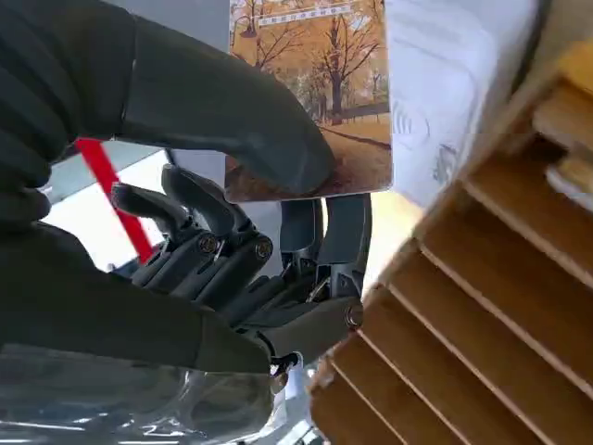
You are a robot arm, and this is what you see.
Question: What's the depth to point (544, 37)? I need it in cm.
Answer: Roughly 16 cm from the viewpoint.

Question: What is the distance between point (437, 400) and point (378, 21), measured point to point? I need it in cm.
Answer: Somewhere around 16 cm.

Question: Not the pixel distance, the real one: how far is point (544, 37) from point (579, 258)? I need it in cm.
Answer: That's roughly 9 cm.

